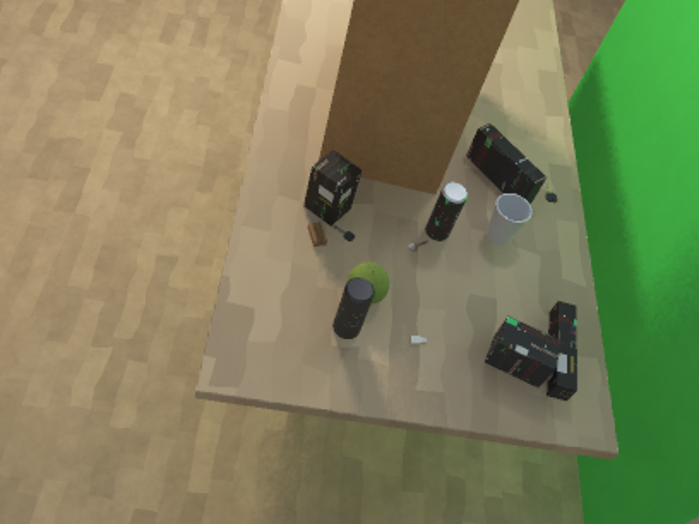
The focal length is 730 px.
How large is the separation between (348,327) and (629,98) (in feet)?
4.37

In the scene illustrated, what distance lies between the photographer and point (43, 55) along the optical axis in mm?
2609

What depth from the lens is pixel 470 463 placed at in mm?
2003

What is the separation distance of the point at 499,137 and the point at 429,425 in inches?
27.02

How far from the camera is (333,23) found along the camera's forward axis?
1.89 meters

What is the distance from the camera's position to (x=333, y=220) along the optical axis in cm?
147.8

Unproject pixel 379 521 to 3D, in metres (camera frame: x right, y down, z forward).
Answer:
(0.078, 0.671, 1.863)

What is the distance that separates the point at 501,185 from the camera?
1.64 metres

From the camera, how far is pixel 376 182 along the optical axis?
158.9 centimetres

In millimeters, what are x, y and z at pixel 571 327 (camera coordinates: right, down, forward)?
(431, 128, 1399)

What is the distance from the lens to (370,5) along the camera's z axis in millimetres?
1253

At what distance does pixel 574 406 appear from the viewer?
4.433 ft

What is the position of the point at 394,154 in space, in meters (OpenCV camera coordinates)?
(0.095, -0.224, 1.523)

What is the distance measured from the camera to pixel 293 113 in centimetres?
166.5
